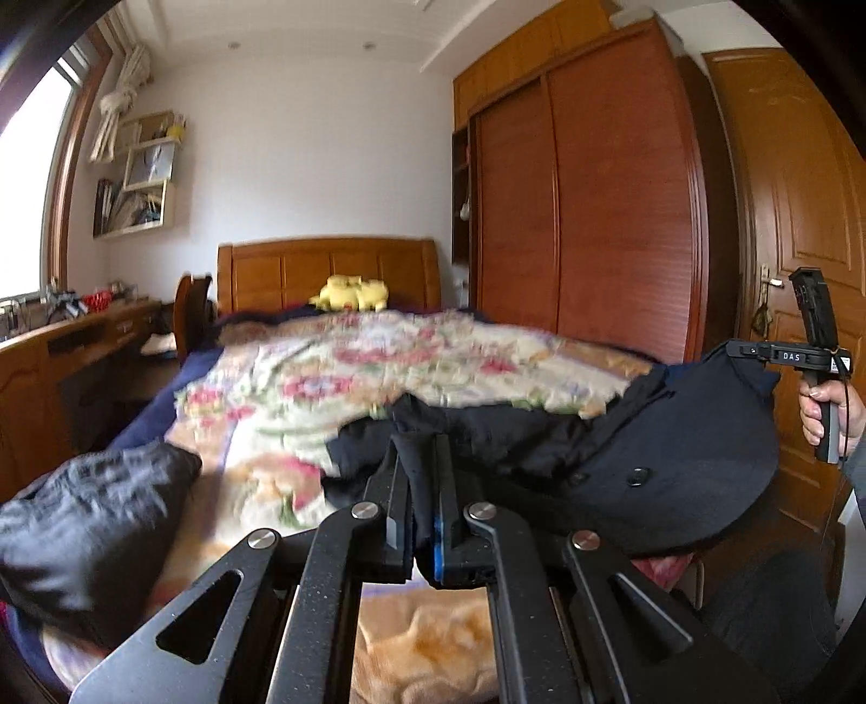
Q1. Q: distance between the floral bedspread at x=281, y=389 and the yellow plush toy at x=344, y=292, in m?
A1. 1.069 meters

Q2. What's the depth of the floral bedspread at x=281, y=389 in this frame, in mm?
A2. 796 millimeters

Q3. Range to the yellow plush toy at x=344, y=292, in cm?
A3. 176.1 centimeters

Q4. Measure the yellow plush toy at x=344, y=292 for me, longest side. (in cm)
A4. 37.8 centimeters

